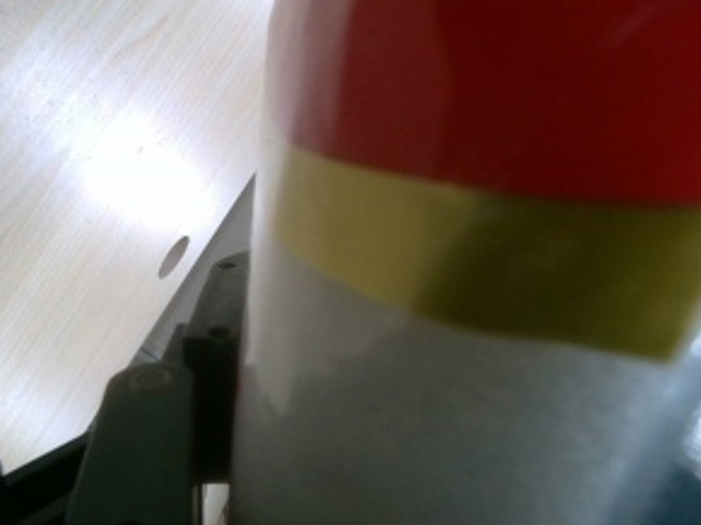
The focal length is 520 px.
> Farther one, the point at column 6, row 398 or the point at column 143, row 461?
the point at column 6, row 398
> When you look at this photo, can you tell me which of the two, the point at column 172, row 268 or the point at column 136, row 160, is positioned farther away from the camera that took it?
the point at column 172, row 268
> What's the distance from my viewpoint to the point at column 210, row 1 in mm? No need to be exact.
294 millimetres
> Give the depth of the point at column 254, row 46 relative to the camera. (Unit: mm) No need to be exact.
384 millimetres
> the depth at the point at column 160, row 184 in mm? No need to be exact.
373 millimetres
